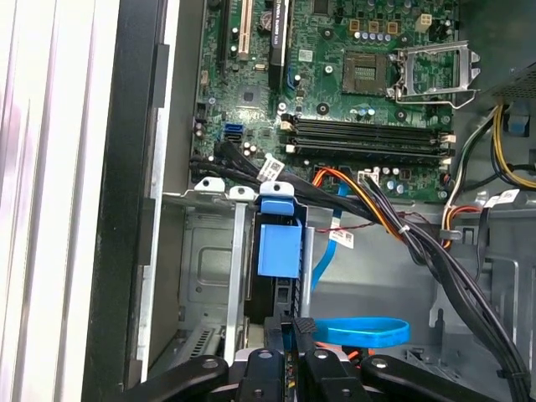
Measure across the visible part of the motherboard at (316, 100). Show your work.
True size: about 22.4 cm
Edge pixels: (197, 99), (433, 101)
Size in pixels = sqrt((433 - 197)^2 + (101 - 99)^2) = 236 px
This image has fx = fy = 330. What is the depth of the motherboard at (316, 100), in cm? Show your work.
Depth = focal length * true size / size in pixels = 330 * 22.4 / 236 = 31.3 cm
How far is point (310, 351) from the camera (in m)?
0.118
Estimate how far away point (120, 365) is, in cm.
14.9
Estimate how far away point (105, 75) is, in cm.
33.5
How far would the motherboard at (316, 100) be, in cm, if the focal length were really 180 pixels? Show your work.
Depth = focal length * true size / size in pixels = 180 * 22.4 / 236 = 17.1 cm
